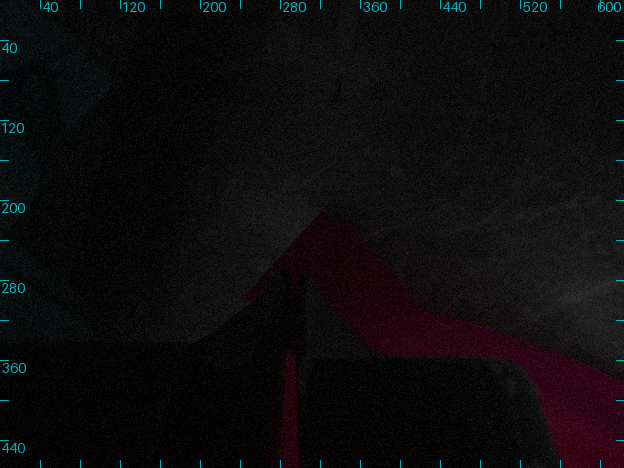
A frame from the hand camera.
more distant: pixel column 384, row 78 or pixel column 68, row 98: Pixel column 384, row 78
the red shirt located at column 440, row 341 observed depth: 20.2 cm
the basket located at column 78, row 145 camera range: 18.9 cm
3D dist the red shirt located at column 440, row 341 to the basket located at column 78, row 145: 21.1 cm
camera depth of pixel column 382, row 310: 20.7 cm
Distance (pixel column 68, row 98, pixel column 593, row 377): 27.8 cm
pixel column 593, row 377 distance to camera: 20.9 cm
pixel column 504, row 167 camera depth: 20.3 cm
